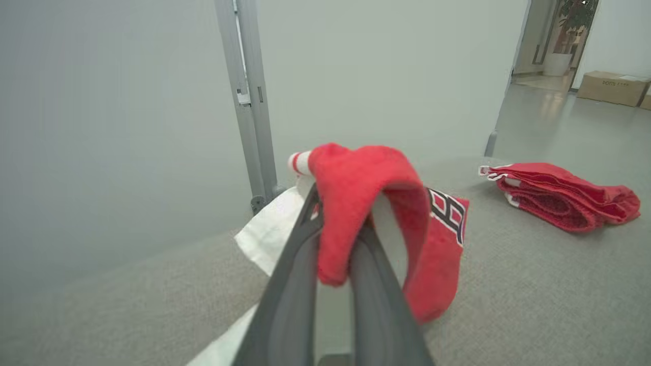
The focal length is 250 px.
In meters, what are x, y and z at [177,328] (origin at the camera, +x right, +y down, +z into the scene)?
(-0.118, 0.122, 0.194)

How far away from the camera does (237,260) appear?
0.860 ft

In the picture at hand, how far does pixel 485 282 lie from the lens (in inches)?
9.49

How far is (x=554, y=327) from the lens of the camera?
0.670 feet

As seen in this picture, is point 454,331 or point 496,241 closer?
point 454,331

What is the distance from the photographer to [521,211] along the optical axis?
334mm

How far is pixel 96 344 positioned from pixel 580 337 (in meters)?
0.396

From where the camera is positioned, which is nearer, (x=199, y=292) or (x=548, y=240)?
(x=199, y=292)

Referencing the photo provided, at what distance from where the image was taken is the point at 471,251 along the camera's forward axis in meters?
0.275

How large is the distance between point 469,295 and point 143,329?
11.12 inches

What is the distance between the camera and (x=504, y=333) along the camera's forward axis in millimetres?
198

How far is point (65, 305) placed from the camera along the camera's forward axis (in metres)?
0.213

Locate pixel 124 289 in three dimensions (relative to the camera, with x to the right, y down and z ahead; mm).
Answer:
(-190, 108, 229)

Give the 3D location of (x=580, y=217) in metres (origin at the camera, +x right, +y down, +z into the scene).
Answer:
(0.304, 0.049, 0.283)

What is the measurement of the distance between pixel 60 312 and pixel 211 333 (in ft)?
0.485

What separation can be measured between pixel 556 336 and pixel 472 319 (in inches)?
2.83

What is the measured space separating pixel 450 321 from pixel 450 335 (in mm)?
12

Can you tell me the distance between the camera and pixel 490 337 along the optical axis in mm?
194

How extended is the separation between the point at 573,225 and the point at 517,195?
66 mm

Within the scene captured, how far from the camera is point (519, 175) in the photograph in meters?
0.321

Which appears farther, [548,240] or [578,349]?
[548,240]
